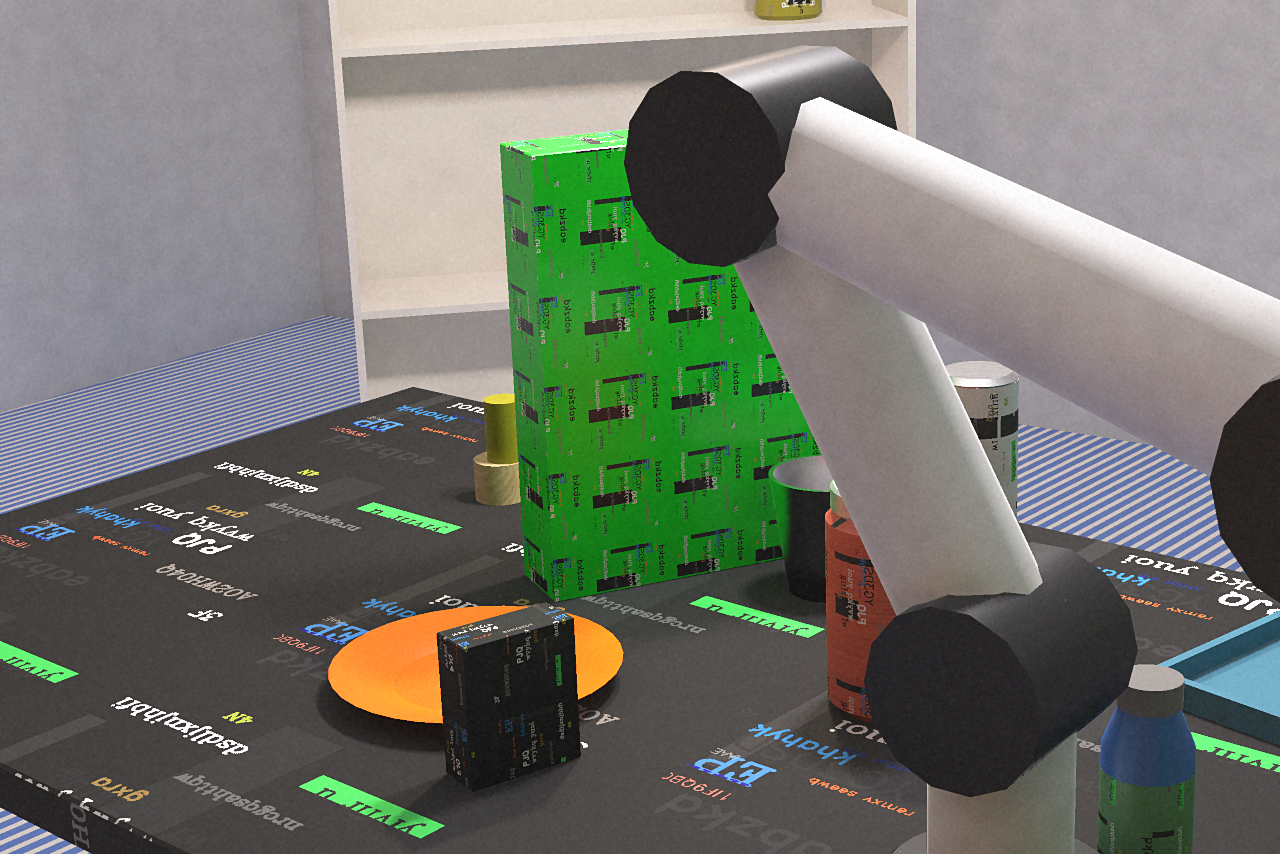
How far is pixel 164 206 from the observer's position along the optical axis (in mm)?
4877

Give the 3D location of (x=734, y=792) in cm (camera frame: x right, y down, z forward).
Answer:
(4.9, 19.1, 109.7)

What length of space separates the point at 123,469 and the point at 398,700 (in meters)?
3.085

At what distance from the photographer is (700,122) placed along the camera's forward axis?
0.874m

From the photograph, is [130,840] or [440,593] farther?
[440,593]

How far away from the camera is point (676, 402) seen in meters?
1.362

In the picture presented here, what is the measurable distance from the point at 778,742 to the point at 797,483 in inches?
10.46

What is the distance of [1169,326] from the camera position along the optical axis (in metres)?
0.703

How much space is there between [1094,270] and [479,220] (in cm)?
205.9

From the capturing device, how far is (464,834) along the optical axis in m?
1.065

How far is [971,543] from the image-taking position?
87.6 centimetres

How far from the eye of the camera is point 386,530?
1.512m

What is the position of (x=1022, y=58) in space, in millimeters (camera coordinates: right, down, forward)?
(730, -703, 4012)

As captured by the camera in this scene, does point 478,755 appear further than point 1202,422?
Yes

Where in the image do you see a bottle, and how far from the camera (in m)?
(1147, 768), 0.944 m

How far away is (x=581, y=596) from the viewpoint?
1.370 metres

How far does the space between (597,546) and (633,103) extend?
1456mm
